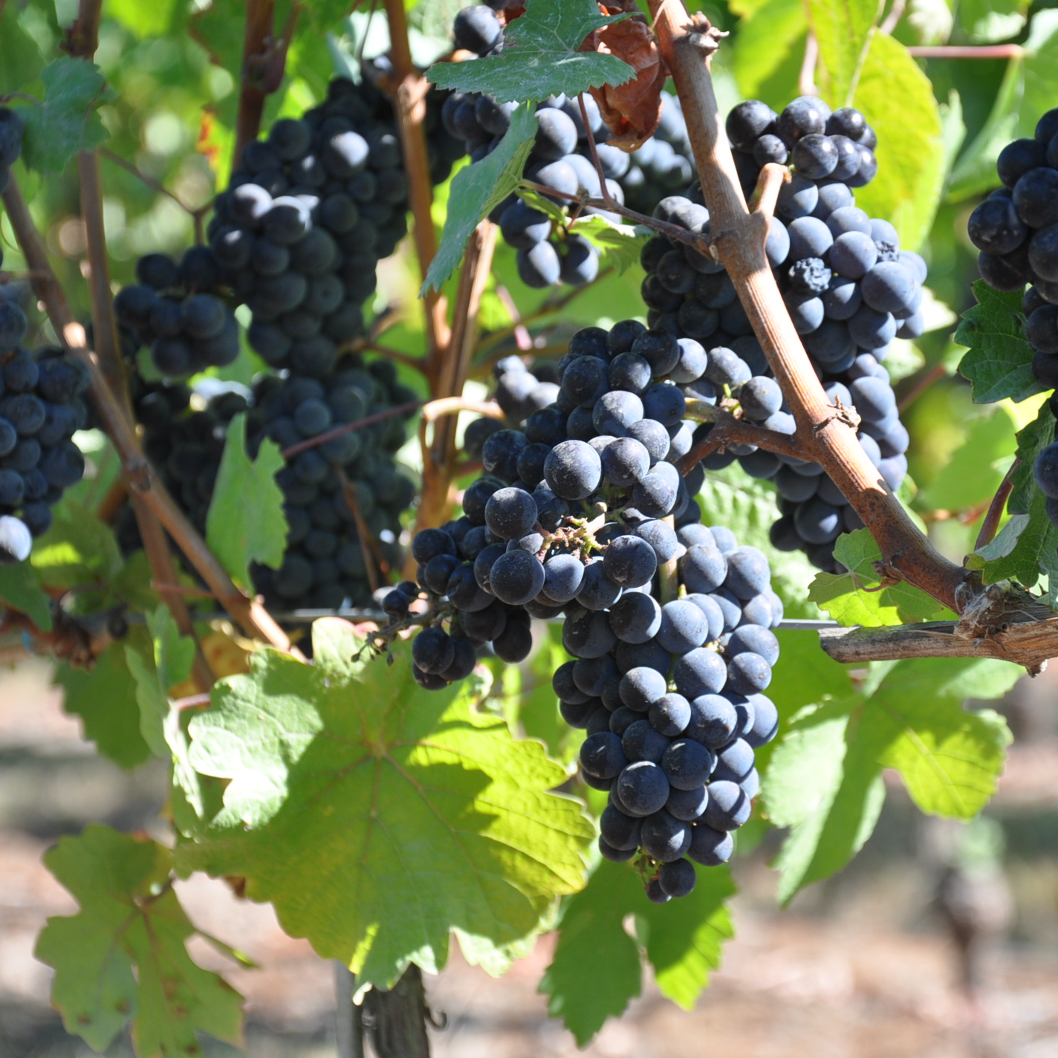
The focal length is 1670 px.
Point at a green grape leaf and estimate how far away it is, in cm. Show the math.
Location: (383, 811)
Endpoints: (201, 712), (552, 904)
Apparent size = sqrt((552 - 201)^2 + (904 - 712)^2) = 400 px
True size: about 11.8 cm
Distance from the camera = focal length * true size / apparent size = 1670 * 11.8 / 400 = 49.3 cm
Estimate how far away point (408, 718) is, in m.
0.494
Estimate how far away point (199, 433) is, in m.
0.584
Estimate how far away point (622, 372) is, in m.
0.410
